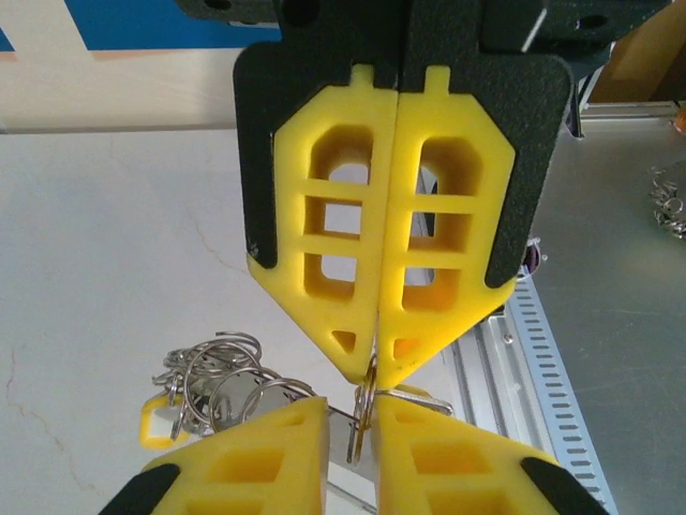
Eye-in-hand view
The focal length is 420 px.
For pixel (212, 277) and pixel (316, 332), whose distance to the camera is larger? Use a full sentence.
Depth comparison of pixel (212, 277) and pixel (316, 332): the farther is pixel (212, 277).

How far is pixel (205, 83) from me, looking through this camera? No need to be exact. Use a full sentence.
The camera is separated from pixel (205, 83) by 69 cm.

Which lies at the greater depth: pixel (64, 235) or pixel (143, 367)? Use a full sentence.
Of pixel (64, 235) and pixel (143, 367), the one farther from the camera is pixel (64, 235).

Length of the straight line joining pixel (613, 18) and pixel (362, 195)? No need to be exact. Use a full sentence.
Pixel (613, 18) and pixel (362, 195) sit about 6 cm from each other.

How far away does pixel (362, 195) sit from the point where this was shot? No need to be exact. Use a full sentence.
The distance between the camera and pixel (362, 195) comes out to 8 cm.

